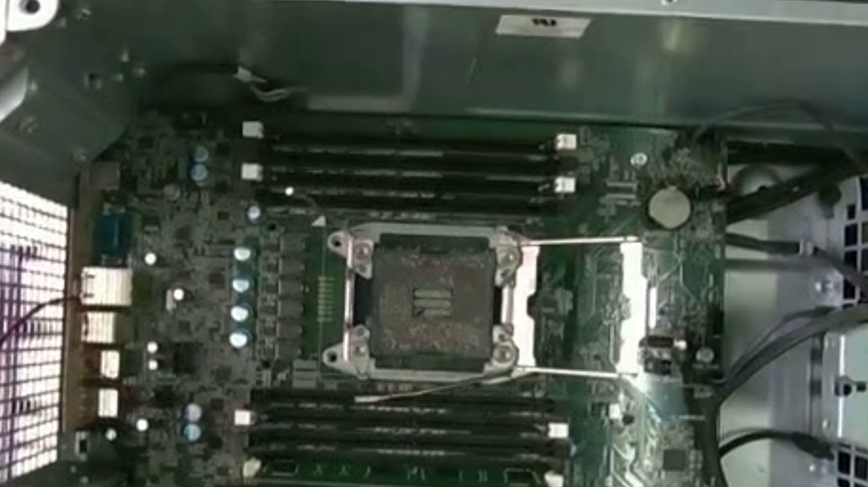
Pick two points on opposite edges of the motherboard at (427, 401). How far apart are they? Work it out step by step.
Actual span ≈ 29.0 cm
Endpoints: (81, 390), (689, 411)
Apparent span = √((689 - 81)² + (411 - 390)²) = 608 px
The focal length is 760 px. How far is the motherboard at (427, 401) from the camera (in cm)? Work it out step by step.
Distance from the camera = focal length × actual span / apparent span = 760 × 29.0 / 608 = 36.2 cm
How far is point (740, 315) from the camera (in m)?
0.38
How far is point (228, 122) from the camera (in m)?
0.36
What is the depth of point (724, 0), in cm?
22.0
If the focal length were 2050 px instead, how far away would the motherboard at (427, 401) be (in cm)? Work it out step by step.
Distance from the camera = focal length × actual span / apparent span = 2050 × 29.0 / 608 = 97.8 cm
